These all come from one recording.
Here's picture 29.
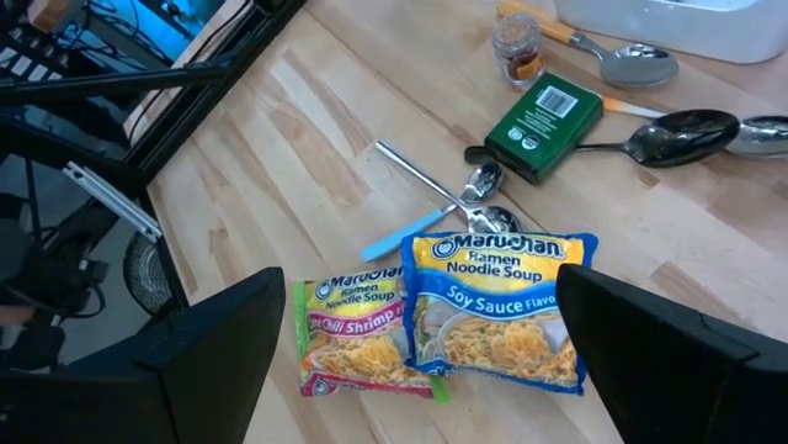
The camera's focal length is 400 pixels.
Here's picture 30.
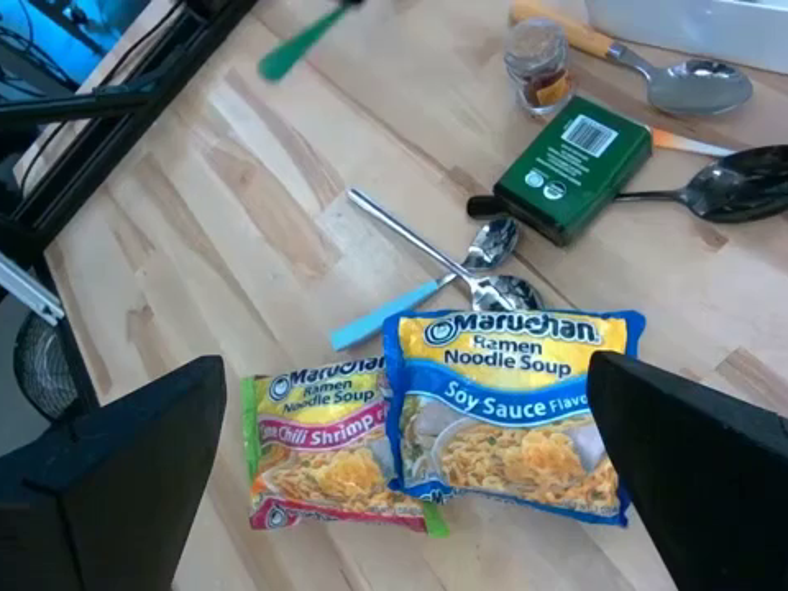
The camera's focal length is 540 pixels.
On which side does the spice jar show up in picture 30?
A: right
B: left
A
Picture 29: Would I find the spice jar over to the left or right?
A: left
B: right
B
